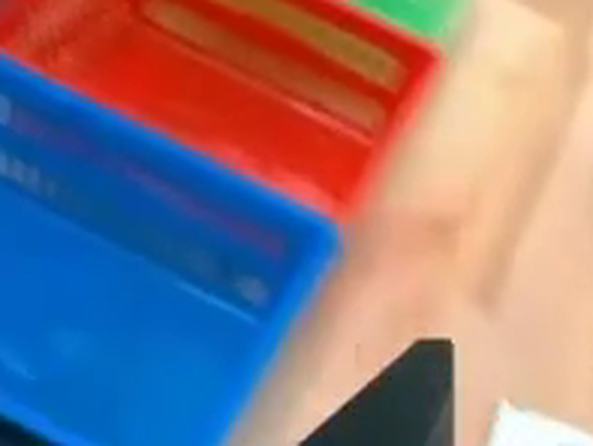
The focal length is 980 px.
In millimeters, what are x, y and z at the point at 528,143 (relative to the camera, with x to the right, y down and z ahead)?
(115, -40, 473)

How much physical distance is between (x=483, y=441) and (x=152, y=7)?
243 mm

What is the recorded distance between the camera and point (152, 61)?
45.1 cm

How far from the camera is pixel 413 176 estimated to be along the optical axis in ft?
1.458

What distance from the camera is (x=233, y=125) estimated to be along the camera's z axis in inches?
17.17

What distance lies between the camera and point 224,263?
37.0 cm

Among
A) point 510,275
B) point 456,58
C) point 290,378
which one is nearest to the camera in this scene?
point 290,378

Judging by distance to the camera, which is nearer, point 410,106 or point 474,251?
point 410,106

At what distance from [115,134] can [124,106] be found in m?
0.079

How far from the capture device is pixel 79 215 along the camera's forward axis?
1.271ft

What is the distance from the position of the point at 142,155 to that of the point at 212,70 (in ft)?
0.360

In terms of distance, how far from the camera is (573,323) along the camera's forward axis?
0.407m

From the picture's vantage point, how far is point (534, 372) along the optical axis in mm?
388

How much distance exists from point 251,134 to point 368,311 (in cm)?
9.9

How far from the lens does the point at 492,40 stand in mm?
518

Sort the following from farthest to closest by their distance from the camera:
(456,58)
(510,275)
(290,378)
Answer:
(456,58)
(510,275)
(290,378)

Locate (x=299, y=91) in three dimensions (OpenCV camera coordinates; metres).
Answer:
(0.003, -0.060, 0.450)

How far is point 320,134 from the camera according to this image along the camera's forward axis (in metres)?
0.443

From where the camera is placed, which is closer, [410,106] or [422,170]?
[410,106]

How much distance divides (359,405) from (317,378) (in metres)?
0.285

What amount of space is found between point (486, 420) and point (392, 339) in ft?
0.160

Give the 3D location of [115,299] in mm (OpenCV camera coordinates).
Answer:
(-64, 28, 373)
